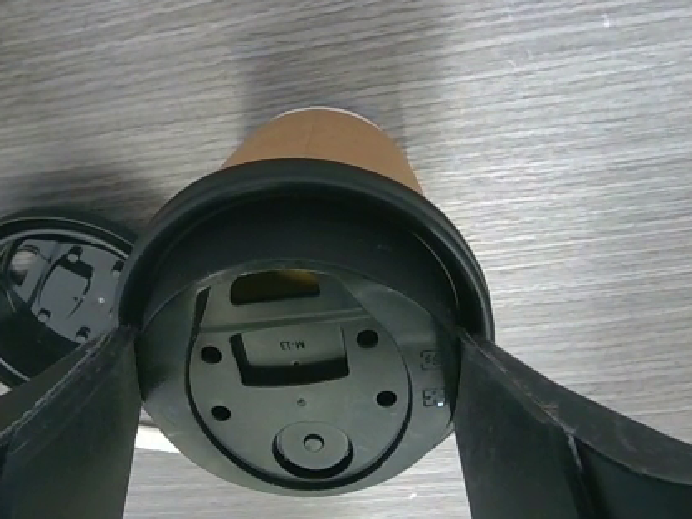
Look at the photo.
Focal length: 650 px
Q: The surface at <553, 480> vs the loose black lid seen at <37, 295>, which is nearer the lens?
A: The surface at <553, 480>
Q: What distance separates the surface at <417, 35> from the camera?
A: 20.4 cm
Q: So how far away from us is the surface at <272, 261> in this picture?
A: 11.7 cm
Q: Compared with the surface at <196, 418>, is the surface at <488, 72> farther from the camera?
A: Yes
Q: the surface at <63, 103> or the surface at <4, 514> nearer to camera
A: The surface at <4, 514>
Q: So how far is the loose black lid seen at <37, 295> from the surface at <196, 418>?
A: 14.3 cm
